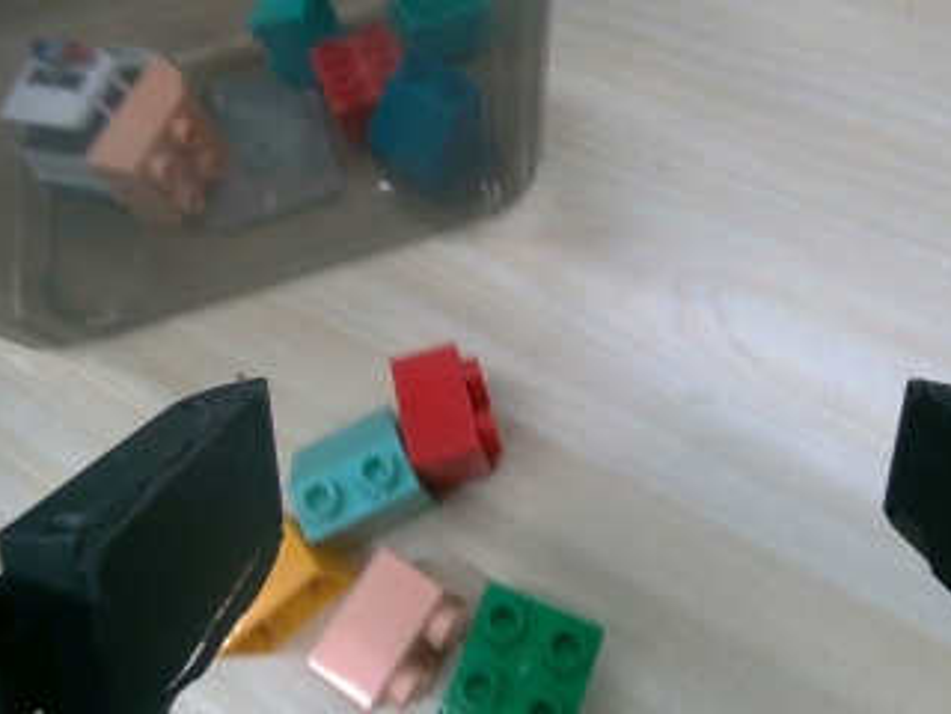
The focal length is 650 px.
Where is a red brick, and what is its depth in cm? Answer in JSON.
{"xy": [444, 412], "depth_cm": 17.3}
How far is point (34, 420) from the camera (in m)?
0.22
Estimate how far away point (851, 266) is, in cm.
21.7
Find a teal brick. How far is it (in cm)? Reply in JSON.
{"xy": [358, 477], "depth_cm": 16.7}
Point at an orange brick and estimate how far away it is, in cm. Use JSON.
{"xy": [286, 587], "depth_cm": 15.8}
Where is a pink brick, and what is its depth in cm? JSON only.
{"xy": [384, 641], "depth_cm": 15.1}
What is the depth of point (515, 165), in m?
0.21
